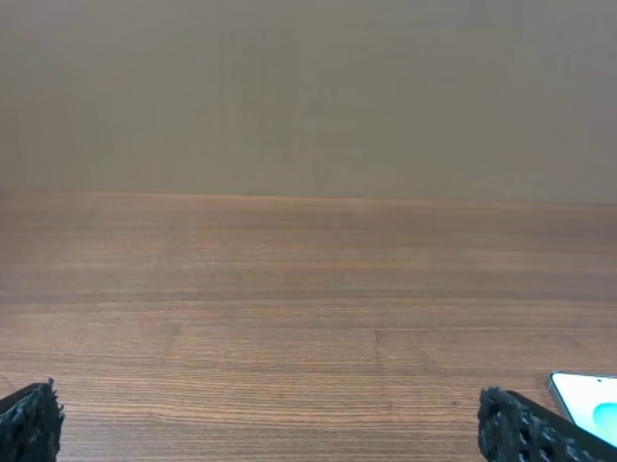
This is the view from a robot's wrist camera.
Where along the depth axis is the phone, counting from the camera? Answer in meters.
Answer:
Its depth is about 0.308 metres.
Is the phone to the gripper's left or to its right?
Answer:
My answer: right.
